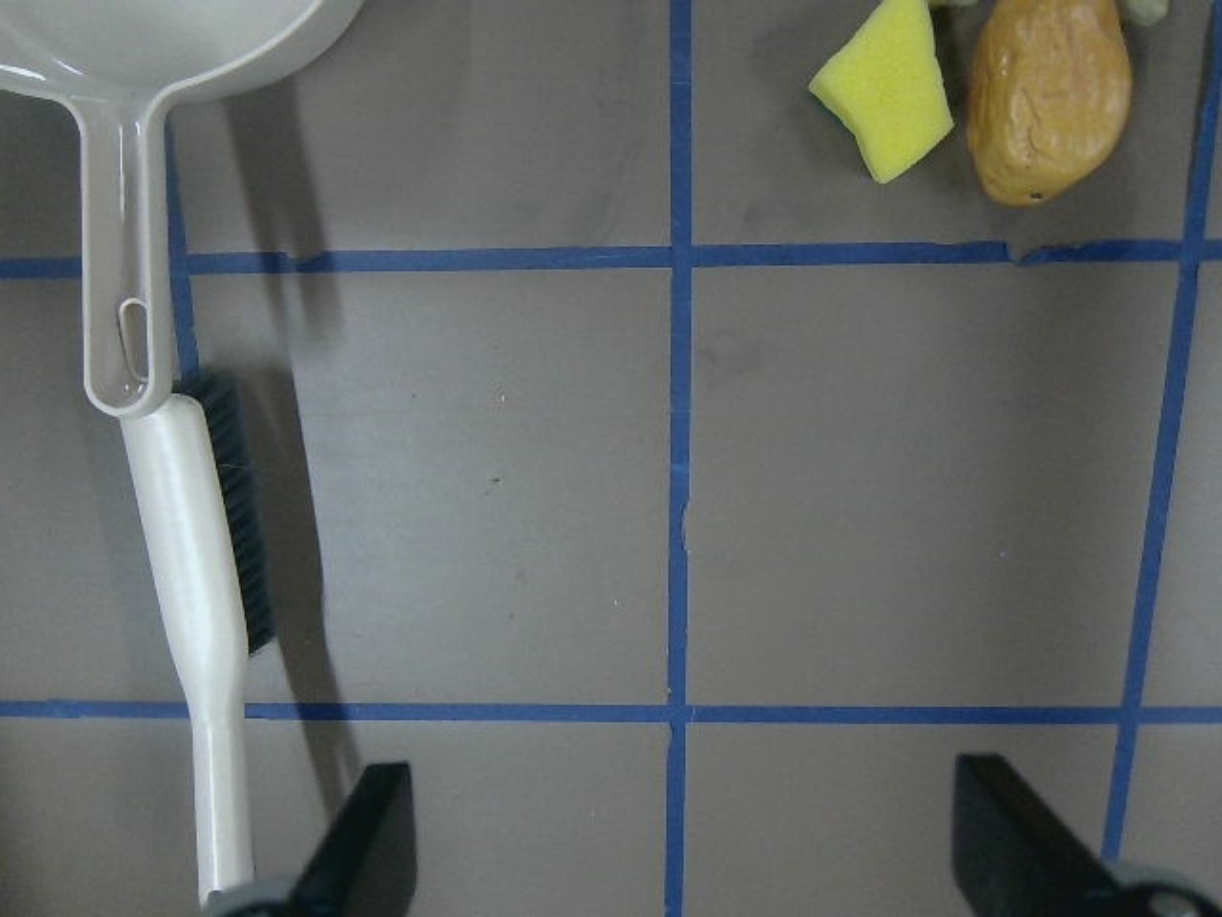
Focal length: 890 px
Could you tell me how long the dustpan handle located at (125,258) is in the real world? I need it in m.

0.127 meters

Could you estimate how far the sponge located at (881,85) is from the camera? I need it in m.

0.370 meters

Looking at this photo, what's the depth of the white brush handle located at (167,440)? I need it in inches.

15.2 inches

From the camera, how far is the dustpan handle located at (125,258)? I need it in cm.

35.6 centimeters

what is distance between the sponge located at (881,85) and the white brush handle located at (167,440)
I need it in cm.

34.2 centimeters

